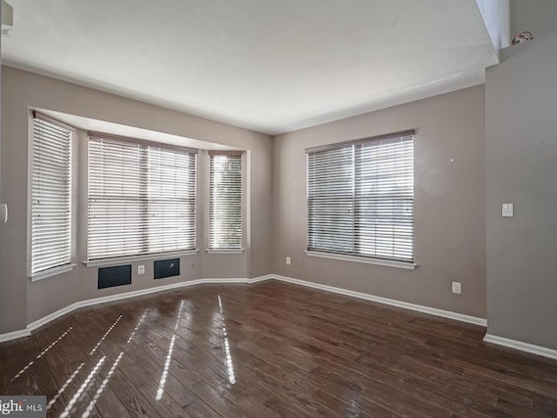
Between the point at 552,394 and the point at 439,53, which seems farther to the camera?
the point at 439,53

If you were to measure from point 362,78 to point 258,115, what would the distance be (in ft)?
5.53

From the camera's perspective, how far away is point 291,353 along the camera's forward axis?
8.40 feet

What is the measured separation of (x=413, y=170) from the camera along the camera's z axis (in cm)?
361

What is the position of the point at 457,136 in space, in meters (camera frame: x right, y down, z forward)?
(2.04, -0.82, 3.26)

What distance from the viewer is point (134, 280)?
4327mm

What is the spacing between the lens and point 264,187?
207 inches

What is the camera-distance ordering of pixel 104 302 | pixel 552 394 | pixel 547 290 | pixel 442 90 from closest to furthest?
pixel 552 394
pixel 547 290
pixel 442 90
pixel 104 302

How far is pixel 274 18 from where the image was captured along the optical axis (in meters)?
2.09

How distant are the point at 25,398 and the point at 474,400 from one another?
284 centimetres

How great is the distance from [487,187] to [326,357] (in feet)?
7.22

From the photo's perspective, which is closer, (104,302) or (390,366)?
(390,366)

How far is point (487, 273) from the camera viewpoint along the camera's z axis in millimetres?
2743

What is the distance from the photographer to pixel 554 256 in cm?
239

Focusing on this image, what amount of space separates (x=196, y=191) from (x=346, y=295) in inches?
115

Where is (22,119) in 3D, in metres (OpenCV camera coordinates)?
(-2.52, -0.88, 3.03)

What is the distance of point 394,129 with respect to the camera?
3.78 meters

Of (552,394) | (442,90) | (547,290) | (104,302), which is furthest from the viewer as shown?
(104,302)

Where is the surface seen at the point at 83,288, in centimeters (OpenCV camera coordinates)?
(-250, 102, 391)

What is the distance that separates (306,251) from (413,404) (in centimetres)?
306

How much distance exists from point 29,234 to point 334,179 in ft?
12.2

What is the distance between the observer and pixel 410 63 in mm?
2678

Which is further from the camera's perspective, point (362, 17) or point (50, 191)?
point (50, 191)
